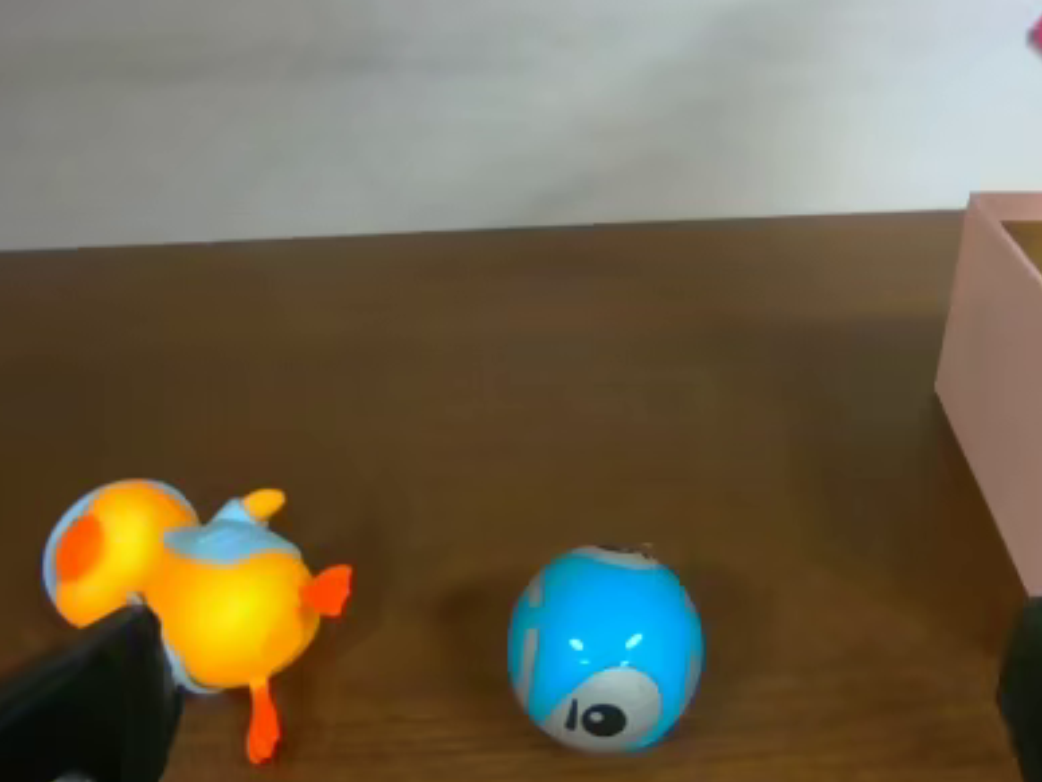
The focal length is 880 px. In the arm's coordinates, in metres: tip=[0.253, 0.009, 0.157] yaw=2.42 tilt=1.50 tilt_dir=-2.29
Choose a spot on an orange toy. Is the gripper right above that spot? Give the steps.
Orange toy: pixel (226, 584)
Going straight down, the gripper lands: below the picture
Gap right in the picture ~ -0.121 m
Gap up in the picture ~ 0.131 m
Picture right, in the arm's axes = (cos(yaw), sin(yaw)) = (cos(2.42), sin(2.42)) = (-0.751, 0.661)
Picture up, in the arm's axes = (-sin(yaw), cos(yaw)) = (-0.661, -0.751)
Move = gap right * picture right + gap up * picture up = -0.121 * (-0.751, 0.661) + 0.131 * (-0.661, -0.751) = (0.004, -0.178) m
New position = tip + move = (0.253, 0.009) + (0.004, -0.178) = (0.257, -0.169) m
Distance to move = sqrt(0.004**2 + (-0.178)**2) = 0.178 m
Lined up (within 0.02 m)? 0.178 >= 0.02, so no
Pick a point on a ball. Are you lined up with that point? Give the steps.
Ball: pixel (602, 619)
Going straight down, the gripper lands: below the picture
Gap right in the picture ~ -0.003 m
Gap up in the picture ~ 0.106 m
Picture right, in the arm's axes = (cos(yaw), sin(yaw)) = (cos(2.42), sin(2.42)) = (-0.751, 0.661)
Picture up, in the arm's axes = (-sin(yaw), cos(yaw)) = (-0.661, -0.751)
Move = gap right * picture right + gap up * picture up = -0.003 * (-0.751, 0.661) + 0.106 * (-0.661, -0.751) = (-0.068, -0.082) m
New position = tip + move = (0.253, 0.009) + (-0.068, -0.082) = (0.185, -0.073) m
Distance to move = sqrt((-0.068)**2 + (-0.082)**2) = 0.107 m
Lined up (within 0.02 m)? 0.107 >= 0.02, so no
